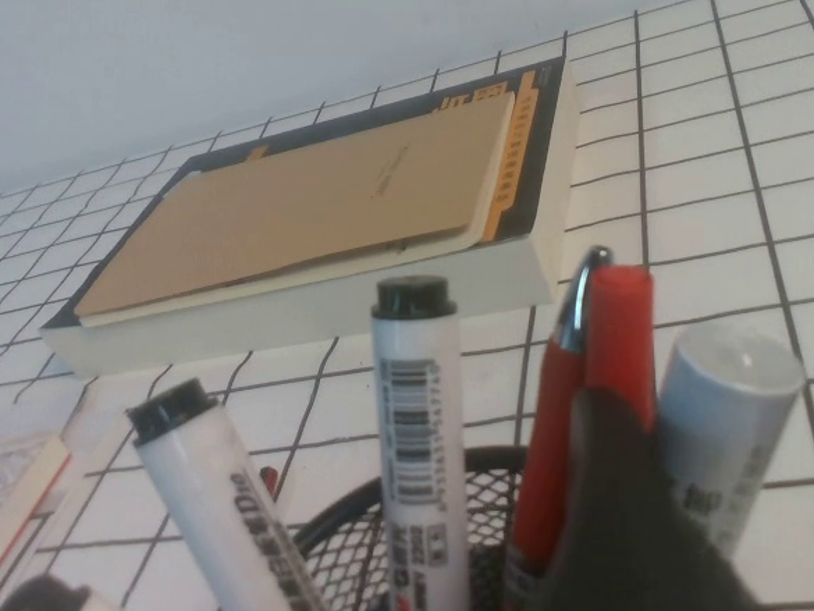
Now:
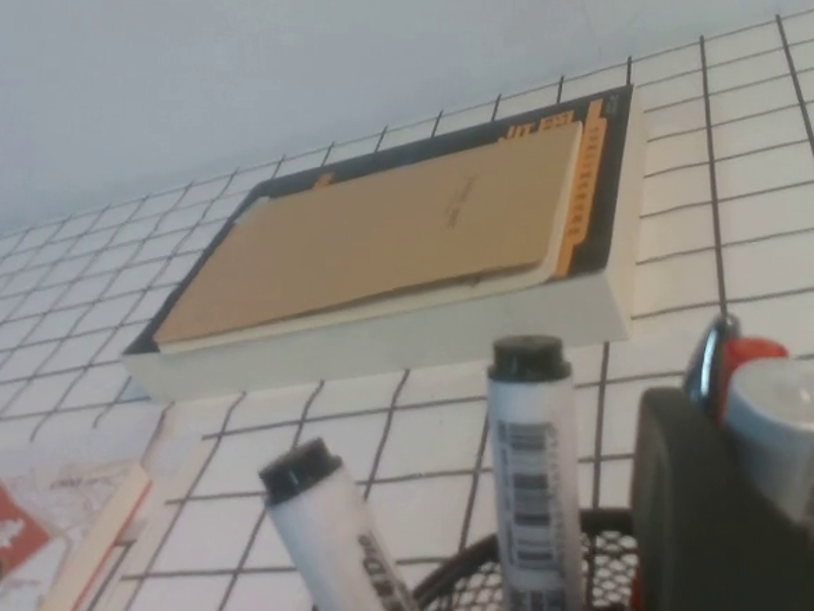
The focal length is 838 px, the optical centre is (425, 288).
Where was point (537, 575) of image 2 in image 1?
[417, 510]
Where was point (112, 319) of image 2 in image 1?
[38, 296]
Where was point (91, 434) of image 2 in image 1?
[11, 411]
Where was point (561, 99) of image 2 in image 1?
[497, 72]
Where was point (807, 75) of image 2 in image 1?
[736, 47]
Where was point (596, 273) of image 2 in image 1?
[521, 238]
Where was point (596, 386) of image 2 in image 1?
[521, 348]
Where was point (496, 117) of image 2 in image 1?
[433, 90]
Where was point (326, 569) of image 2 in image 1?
[196, 508]
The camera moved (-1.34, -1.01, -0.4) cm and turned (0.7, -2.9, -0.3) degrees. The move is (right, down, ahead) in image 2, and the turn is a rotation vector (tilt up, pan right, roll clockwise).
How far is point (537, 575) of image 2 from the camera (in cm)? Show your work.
Match in image 1: (417, 510)
Lens distortion: small
With the camera's turn undone = (417, 510) rotated by (-0.7, 2.9, 0.3) degrees = (458, 521)
Parallax in x = 458 - 537 = -79 px
Pixels from centre = 458 - 425 = 33 px
Depth = (focal length * move right - pixels from centre * move ahead) / parallax = (838 * (-1.34) - 33 * (-0.4)) / (-79) = (-1122.92 - (-13.2)) / (-79) = -1109.72 / (-79) = 14.0 cm
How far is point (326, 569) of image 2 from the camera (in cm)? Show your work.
Match in image 1: (196, 508)
Lens distortion: small
With the camera's turn undone = (196, 508) rotated by (-0.7, 2.9, 0.3) degrees = (239, 515)
Parallax in x = 239 - 326 = -87 px
Pixels from centre = 239 - 425 = -186 px
Depth = (focal length * move right - pixels from centre * move ahead) / parallax = (838 * (-1.34) - (-186) * (-0.4)) / (-87) = (-1122.92 - 74.4) / (-87) = -1197.32 / (-87) = 13.8 cm
